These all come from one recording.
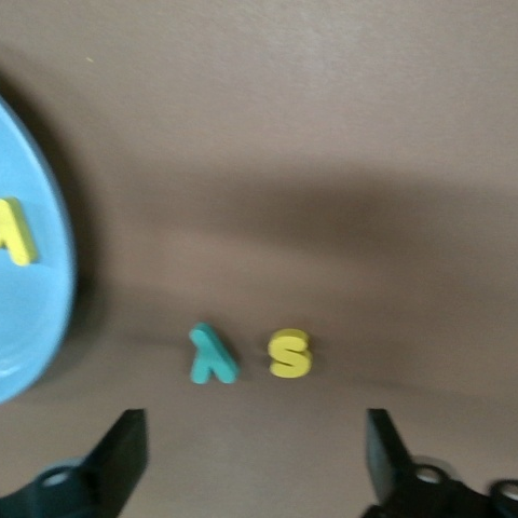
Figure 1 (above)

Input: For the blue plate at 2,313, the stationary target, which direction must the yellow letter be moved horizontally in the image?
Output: left
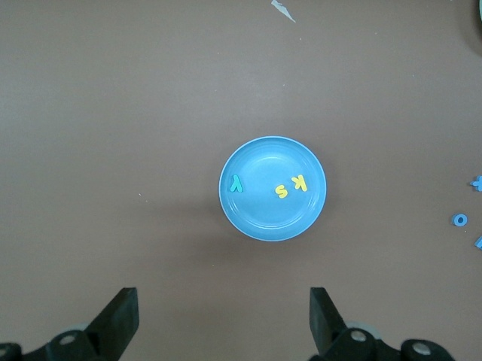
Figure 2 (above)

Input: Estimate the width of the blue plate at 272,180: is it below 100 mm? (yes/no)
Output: No.
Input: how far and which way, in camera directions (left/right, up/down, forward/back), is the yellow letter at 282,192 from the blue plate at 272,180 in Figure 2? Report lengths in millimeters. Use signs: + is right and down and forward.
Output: [+19, +21, +0]
